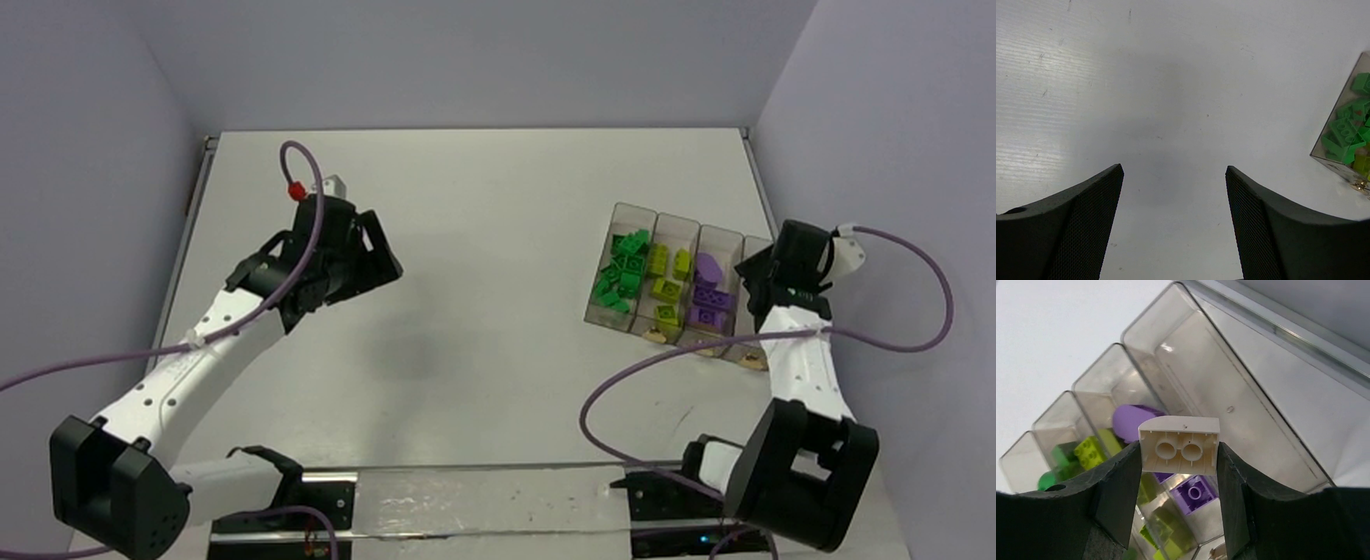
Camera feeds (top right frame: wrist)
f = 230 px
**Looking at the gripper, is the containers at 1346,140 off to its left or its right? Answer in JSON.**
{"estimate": "right"}

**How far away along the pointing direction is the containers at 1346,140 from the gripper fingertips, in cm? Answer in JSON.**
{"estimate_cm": 16.1}

